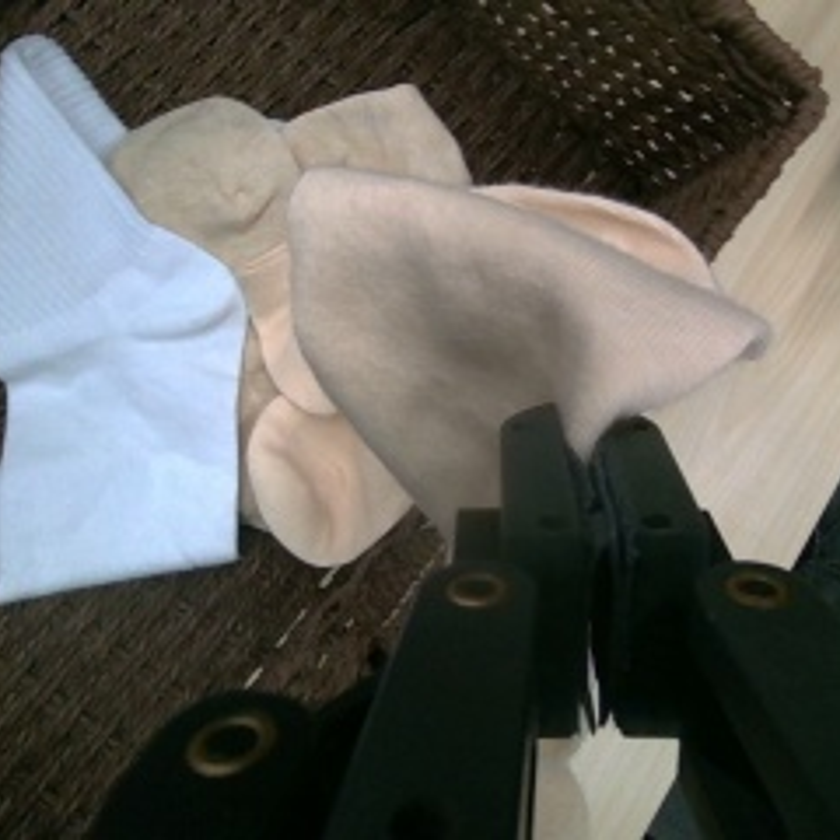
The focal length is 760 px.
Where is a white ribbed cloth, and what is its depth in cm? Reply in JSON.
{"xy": [96, 302], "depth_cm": 26.7}
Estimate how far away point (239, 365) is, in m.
0.29
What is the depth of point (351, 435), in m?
0.30
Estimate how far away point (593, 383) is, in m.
0.11
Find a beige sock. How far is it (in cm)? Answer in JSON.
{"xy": [477, 316], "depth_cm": 12.2}
